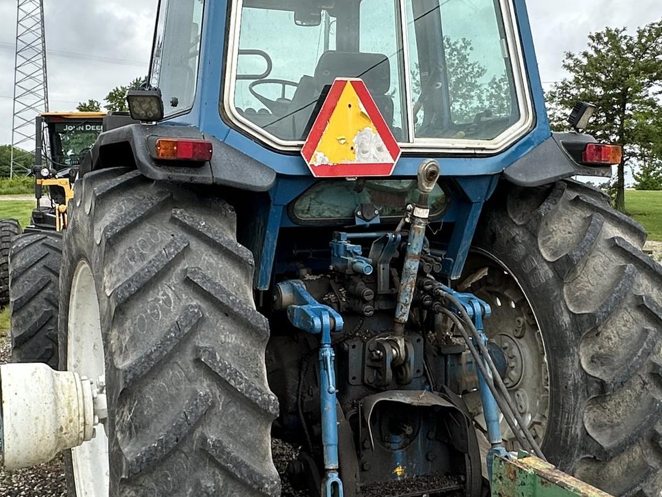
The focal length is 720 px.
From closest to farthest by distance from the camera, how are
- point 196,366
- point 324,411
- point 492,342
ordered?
point 196,366
point 324,411
point 492,342

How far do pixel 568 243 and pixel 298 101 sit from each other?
42.1 inches

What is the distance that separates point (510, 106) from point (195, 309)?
1562mm

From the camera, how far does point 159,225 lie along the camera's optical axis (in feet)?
6.84

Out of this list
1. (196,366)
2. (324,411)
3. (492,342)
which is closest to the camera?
(196,366)

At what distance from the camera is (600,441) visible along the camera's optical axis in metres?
2.40

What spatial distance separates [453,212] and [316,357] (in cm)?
75

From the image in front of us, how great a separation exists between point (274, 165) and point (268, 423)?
2.65 ft

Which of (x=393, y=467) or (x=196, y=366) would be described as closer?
(x=196, y=366)

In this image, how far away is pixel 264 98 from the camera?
247cm

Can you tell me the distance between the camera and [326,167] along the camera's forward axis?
7.53 ft

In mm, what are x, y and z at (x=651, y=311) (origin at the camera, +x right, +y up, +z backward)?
(1074, -208, -2457)

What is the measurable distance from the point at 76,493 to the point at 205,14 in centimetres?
175

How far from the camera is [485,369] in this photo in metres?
2.39

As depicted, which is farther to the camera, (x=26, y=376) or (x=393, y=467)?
(x=393, y=467)

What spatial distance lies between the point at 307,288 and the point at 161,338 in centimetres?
92

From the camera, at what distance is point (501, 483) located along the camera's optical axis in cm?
193

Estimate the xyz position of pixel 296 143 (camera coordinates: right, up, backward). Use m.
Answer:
(-0.12, 0.34, -2.33)

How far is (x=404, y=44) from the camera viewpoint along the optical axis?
258 cm

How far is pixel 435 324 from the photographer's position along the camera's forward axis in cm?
272

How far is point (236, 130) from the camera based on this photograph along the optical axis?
230cm

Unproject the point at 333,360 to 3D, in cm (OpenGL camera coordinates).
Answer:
(1, -35, -228)
